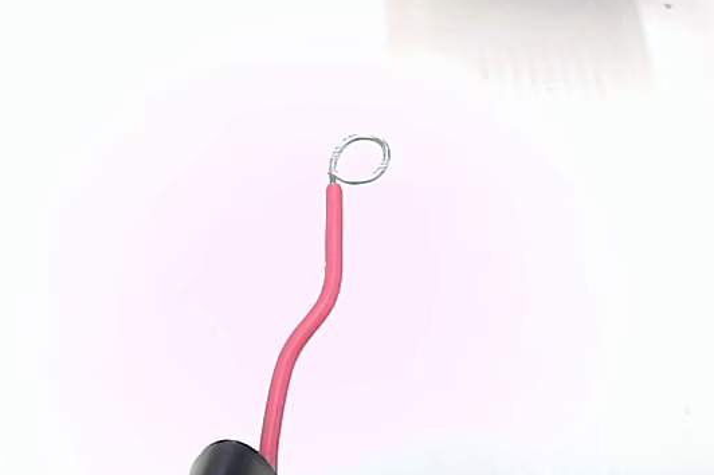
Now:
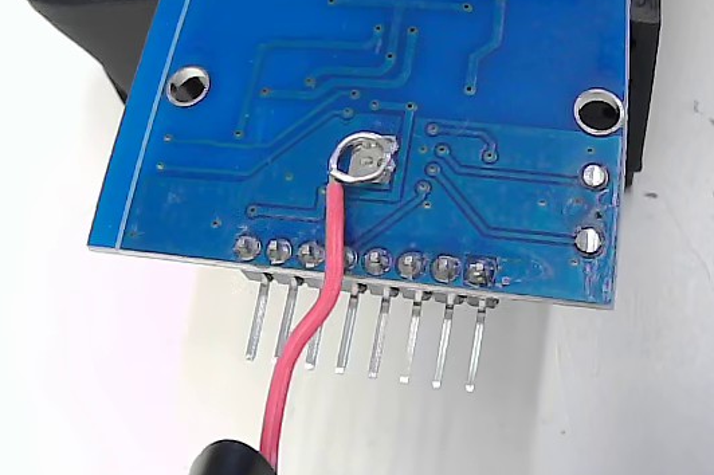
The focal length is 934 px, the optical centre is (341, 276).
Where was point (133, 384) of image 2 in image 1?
[354, 84]
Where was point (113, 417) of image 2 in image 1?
[341, 109]
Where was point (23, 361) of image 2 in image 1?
[241, 86]
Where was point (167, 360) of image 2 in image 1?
[380, 66]
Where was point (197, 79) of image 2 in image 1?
out of view
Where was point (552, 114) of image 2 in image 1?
out of view
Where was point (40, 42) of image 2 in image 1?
out of view
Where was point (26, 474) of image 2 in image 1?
[259, 164]
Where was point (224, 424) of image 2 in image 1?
[440, 99]
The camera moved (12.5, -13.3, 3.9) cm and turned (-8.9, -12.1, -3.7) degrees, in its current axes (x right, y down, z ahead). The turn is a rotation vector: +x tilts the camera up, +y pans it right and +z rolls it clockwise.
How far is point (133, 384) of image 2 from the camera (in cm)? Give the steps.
Same point in image 1: (354, 84)
Lens distortion: too large to triangulate
Depth by eye ≈ 23.6 cm
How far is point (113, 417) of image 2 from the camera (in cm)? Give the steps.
Same point in image 1: (341, 109)
Lens distortion: too large to triangulate
Depth by eye ≈ 23.5 cm
